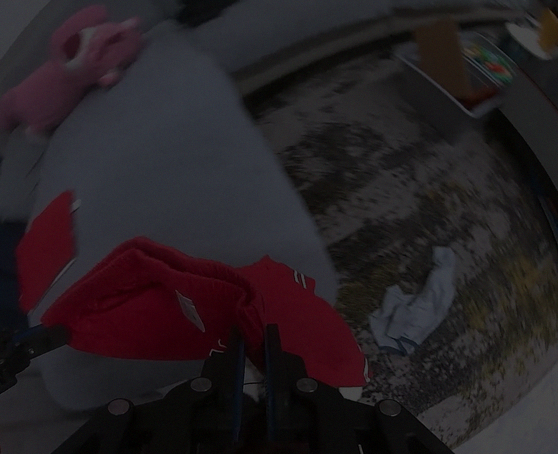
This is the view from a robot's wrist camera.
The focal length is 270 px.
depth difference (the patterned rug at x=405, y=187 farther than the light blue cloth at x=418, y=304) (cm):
14.9
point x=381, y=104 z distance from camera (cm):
90.2
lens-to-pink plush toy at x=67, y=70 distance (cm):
59.3
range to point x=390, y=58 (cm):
96.4
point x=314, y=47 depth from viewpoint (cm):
79.6
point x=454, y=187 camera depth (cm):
75.0
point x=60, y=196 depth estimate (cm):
51.1
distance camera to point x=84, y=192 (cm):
49.8
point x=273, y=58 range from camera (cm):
77.3
